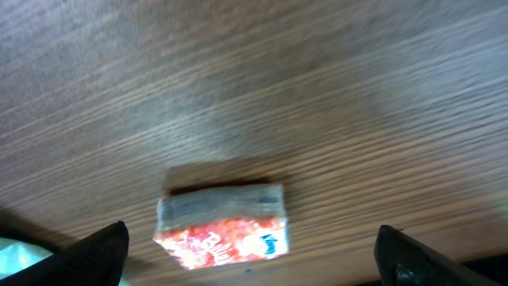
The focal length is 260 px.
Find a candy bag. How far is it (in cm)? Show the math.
Pixel: (223, 223)
Edge pixels: (154, 235), (286, 217)
Apparent size = sqrt((286 - 154)^2 + (235 - 217)^2) = 133 px
Real size ≈ 7.1 cm
Depth = focal length * real size / apparent size = 260 * 7.1 / 133 = 13.9 cm
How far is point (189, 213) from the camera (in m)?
0.139
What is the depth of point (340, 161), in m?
0.149
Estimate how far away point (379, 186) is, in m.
0.167
